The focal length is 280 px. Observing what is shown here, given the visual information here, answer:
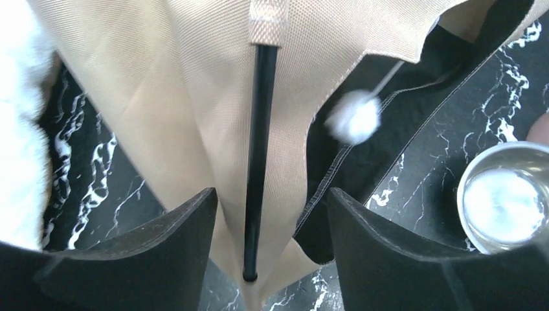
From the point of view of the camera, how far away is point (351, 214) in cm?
10.7

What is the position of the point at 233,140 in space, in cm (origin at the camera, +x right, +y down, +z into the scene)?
(-1.8, -0.8, 12.3)

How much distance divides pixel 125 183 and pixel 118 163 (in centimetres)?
2.6

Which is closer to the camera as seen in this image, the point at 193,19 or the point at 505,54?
the point at 193,19

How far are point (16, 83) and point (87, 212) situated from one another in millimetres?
156

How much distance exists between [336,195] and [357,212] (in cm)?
2.5

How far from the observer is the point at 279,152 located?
0.393ft

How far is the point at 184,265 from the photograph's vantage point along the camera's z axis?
84mm

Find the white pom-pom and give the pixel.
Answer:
(353, 120)

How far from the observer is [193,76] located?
0.119 metres

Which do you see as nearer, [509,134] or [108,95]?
[108,95]

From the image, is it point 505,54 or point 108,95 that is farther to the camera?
point 505,54

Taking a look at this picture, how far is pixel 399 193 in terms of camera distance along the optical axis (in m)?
0.331

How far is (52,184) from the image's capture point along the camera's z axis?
0.341m

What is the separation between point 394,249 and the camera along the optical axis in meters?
0.071

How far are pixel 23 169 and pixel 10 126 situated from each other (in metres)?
0.045

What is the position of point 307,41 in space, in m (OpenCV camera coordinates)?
(0.011, -0.041, 0.097)

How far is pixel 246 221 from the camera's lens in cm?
13.4
